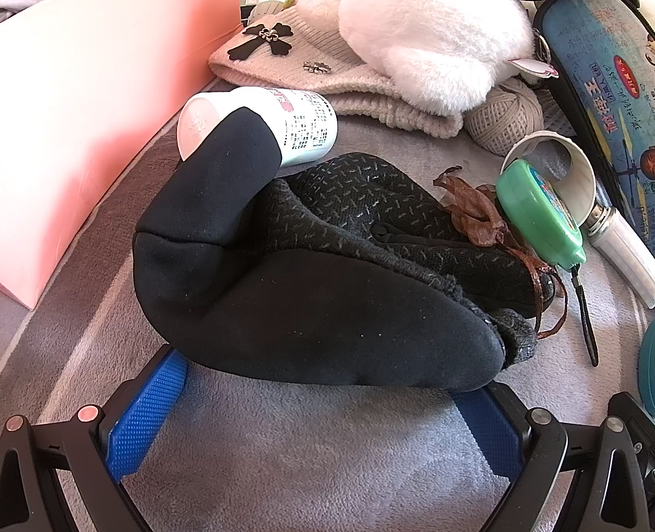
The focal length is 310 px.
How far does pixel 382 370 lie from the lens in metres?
0.064

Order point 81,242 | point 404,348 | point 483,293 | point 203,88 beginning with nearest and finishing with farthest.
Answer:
point 404,348 < point 483,293 < point 81,242 < point 203,88

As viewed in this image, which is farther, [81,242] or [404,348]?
[81,242]

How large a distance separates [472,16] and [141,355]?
18.2 centimetres

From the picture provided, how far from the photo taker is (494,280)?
0.263 ft

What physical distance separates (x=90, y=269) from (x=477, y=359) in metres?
0.143

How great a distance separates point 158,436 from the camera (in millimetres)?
80

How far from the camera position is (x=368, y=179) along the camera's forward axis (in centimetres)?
9.9

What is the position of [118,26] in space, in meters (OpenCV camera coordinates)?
(-0.083, -0.097, 0.074)

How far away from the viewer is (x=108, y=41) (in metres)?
0.075

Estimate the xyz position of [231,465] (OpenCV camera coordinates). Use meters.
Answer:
(-0.029, 0.063, 0.079)

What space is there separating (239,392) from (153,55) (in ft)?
0.497

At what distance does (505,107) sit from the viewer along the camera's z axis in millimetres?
124

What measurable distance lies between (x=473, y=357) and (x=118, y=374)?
0.111 m

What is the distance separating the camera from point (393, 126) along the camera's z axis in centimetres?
13.5

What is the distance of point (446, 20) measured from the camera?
0.285 ft

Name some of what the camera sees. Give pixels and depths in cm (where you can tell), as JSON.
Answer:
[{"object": "grey striped blanket", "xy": [303, 460], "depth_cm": 8.3}, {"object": "brown organza pouch", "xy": [472, 210], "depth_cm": 9.2}, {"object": "dark glove", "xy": [312, 280], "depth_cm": 6.7}, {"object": "white lamp bulb", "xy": [623, 241]}, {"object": "white bottle", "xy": [276, 125]}, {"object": "beige knit hat", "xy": [312, 77], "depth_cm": 13.3}]

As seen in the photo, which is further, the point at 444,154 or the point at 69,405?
the point at 444,154
